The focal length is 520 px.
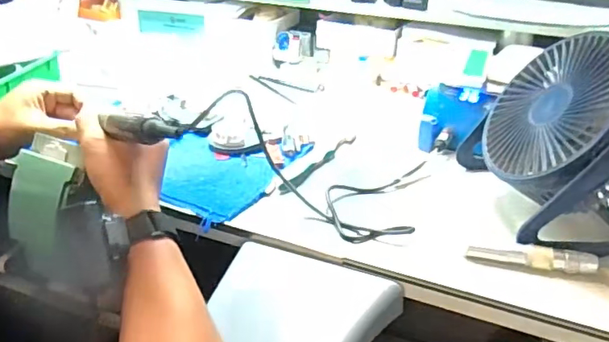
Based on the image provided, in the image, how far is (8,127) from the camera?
550 millimetres

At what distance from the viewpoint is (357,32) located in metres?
0.849

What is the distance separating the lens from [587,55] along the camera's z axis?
0.480 m

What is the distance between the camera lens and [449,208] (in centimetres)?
54.8

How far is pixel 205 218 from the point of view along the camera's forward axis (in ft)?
1.720

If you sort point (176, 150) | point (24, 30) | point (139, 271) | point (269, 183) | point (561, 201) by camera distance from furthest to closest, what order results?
1. point (24, 30)
2. point (176, 150)
3. point (269, 183)
4. point (561, 201)
5. point (139, 271)

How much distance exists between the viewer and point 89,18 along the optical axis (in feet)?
3.441

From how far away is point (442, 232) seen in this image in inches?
19.83

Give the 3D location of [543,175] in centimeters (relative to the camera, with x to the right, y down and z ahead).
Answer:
(21.2, 0.4, 46.4)

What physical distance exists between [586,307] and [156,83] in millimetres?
659

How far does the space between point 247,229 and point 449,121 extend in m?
0.305

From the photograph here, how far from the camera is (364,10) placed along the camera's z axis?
2.639 ft

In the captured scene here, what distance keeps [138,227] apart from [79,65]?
48.4cm

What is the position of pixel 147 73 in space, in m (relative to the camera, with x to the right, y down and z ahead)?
(-0.253, -0.157, 0.844)

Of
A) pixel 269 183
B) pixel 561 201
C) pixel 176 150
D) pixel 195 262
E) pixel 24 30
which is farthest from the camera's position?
pixel 24 30

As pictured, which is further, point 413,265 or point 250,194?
point 250,194

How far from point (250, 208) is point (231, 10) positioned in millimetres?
537

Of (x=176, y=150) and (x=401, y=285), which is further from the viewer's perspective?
(x=176, y=150)

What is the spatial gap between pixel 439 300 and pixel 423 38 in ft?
1.530

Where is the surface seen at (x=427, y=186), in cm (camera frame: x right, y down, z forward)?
(13.7, 1.7, 58.2)

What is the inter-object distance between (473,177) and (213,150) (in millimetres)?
308

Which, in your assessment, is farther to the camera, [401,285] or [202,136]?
[202,136]

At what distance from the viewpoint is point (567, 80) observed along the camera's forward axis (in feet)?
1.593
